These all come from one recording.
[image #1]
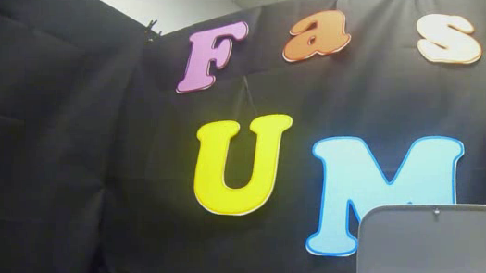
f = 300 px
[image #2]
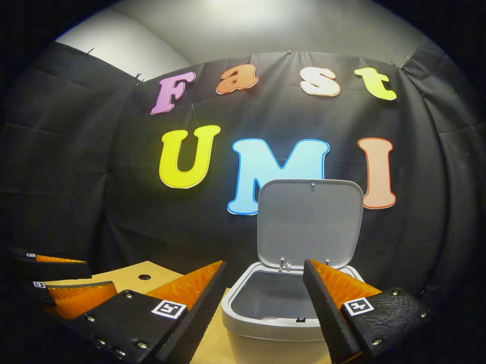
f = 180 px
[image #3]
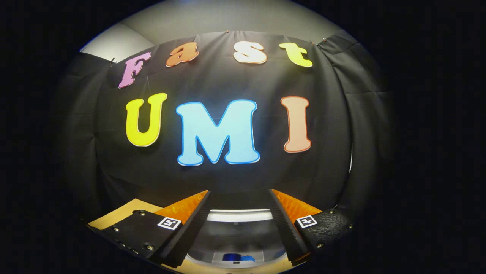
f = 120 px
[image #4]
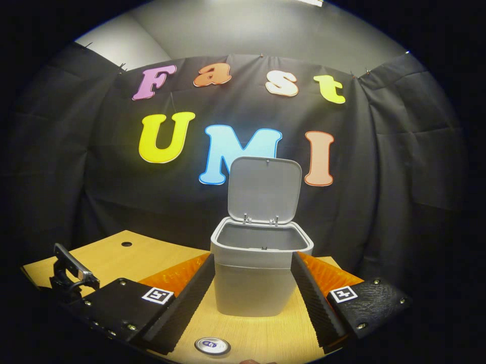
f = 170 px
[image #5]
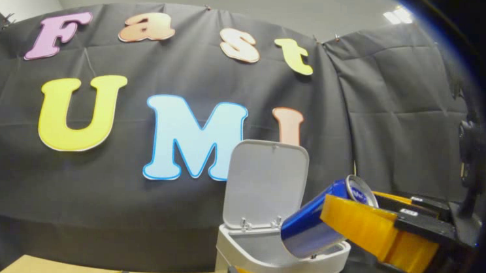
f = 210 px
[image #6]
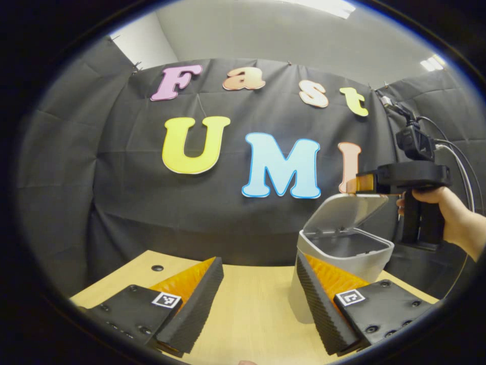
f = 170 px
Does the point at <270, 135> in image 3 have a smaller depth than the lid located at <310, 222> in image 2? No
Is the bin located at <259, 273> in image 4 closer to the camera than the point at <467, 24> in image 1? Yes
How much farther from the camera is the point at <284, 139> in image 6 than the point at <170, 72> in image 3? 340 mm
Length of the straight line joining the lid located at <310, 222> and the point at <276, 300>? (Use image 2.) 202 mm
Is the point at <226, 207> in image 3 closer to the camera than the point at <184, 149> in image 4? Yes
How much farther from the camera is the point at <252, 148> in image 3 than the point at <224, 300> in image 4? 213 mm
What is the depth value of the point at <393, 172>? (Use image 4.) 575 mm
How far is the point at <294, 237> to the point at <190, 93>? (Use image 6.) 1106 mm
